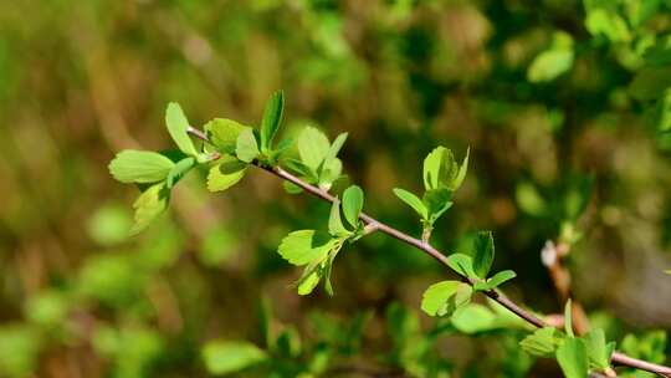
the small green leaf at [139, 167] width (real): 10 mm.
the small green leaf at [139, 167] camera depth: 420 mm.
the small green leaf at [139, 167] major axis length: 19 mm.
